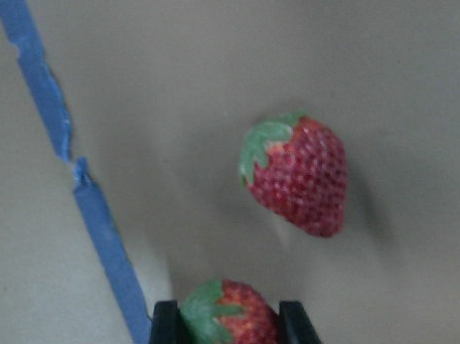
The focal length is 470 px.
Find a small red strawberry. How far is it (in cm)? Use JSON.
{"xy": [293, 168], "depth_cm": 13.3}
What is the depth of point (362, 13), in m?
0.155
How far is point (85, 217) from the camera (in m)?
0.161
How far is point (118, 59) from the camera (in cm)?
15.4
